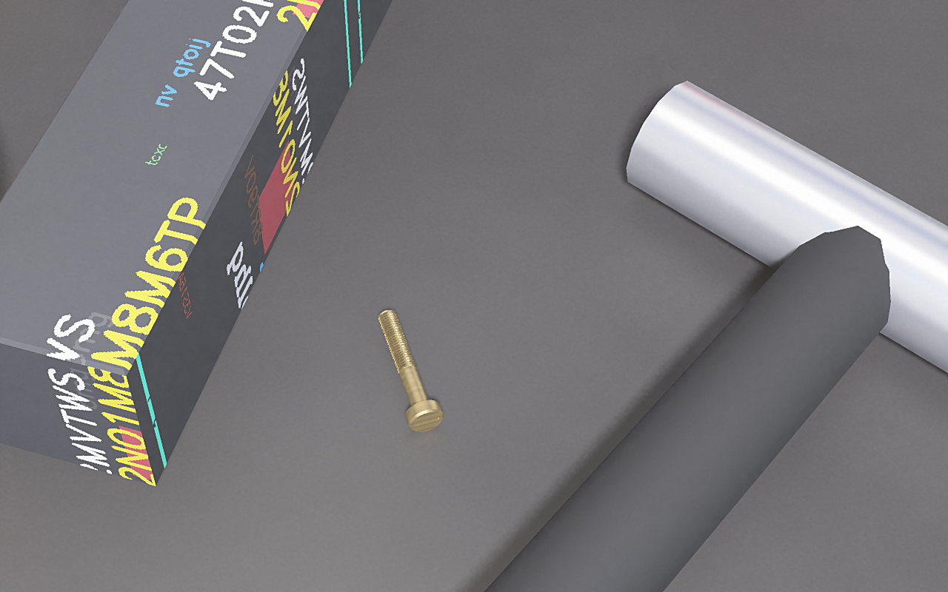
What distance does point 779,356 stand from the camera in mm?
319

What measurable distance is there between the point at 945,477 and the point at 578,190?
0.105 meters

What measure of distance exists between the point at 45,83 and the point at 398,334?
0.389 feet

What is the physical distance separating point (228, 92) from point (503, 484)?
3.92 inches

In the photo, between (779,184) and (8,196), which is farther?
(779,184)

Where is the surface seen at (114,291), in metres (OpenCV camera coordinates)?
(-0.068, -0.001, 0.308)

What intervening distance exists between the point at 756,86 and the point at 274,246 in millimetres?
126

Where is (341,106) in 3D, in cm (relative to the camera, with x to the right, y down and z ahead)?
(-3.2, -4.6, 39.4)

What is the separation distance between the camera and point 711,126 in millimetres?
355

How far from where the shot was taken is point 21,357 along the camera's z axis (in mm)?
303

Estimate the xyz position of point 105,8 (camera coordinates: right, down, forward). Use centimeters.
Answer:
(-9.4, -7.3, 41.4)

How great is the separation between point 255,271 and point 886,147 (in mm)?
152

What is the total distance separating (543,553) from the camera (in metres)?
0.294

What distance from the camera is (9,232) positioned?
31.6cm

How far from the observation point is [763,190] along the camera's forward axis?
0.348 m

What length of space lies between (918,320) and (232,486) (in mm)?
144

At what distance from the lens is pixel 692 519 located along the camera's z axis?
11.89 inches

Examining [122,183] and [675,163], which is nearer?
[122,183]

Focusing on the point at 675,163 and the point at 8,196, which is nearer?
the point at 8,196

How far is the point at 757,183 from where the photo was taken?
13.72 inches

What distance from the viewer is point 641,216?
37.4cm
